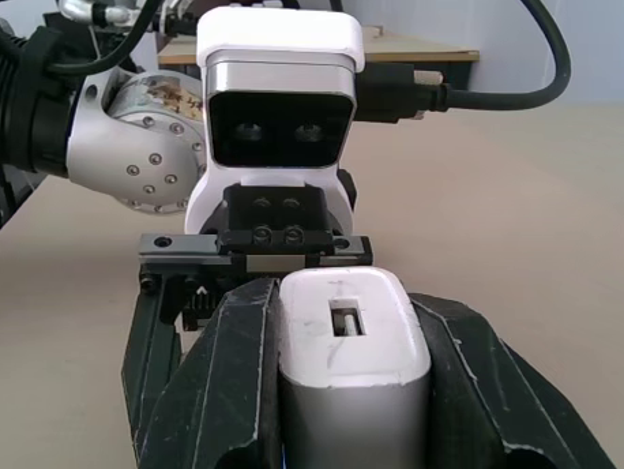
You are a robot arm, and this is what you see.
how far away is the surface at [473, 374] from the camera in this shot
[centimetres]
The depth is 6.7 centimetres.
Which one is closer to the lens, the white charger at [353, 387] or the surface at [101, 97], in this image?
The white charger at [353, 387].
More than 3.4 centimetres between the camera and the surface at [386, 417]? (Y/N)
Y.
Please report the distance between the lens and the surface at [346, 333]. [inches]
Roughly 3.3 inches.
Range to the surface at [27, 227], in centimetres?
That's 34.3 centimetres.
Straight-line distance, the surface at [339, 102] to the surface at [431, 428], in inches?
Estimated: 4.1 inches.
